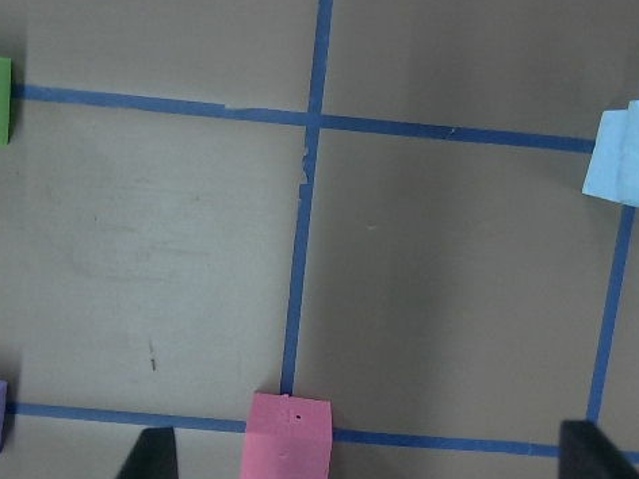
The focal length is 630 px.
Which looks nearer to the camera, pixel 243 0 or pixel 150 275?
pixel 243 0

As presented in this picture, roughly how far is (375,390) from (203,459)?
0.469 ft

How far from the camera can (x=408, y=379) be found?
0.48 metres

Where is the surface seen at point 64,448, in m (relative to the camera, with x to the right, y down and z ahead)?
(-0.196, 0.160, 0.487)

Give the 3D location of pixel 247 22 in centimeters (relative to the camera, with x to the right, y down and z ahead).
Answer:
(-5.0, -15.0, 42.7)

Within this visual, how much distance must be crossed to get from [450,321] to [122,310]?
0.801 feet

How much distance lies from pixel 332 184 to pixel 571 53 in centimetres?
19.2

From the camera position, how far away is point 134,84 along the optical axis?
0.43 meters

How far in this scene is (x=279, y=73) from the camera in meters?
0.43

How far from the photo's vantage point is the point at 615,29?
0.43 metres

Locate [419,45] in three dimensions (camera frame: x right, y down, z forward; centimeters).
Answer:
(6.9, -13.6, 43.4)

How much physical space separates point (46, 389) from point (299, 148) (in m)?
0.26

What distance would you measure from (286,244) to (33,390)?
0.22m

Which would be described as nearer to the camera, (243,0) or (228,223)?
(243,0)

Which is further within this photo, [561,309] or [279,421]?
[561,309]

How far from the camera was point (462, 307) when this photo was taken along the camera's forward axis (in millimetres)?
473

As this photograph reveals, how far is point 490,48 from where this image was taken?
43.5cm

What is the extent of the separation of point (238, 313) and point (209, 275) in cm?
3.6

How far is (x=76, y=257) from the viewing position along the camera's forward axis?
1.503 feet

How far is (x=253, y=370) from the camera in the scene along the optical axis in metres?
0.48

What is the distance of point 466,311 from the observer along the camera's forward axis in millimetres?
474
